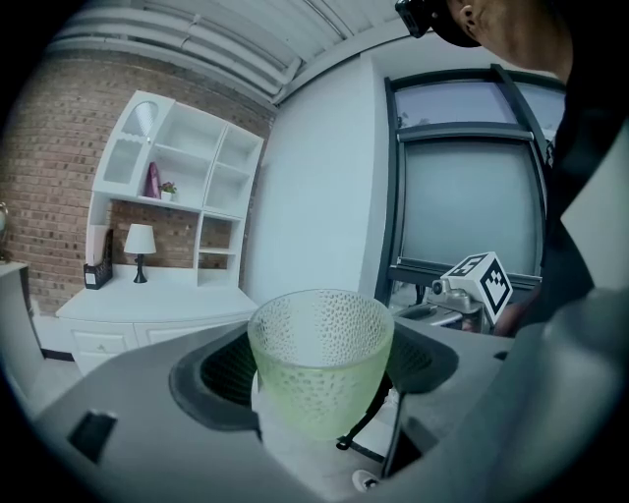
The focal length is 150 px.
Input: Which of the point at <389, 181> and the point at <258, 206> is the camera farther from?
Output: point at <258, 206>
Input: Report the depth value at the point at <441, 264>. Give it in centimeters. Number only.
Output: 60.6
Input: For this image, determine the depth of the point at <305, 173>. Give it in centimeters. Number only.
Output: 88.1
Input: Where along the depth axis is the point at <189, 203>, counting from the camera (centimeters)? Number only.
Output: 70.5
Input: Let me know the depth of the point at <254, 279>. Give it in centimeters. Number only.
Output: 117.4
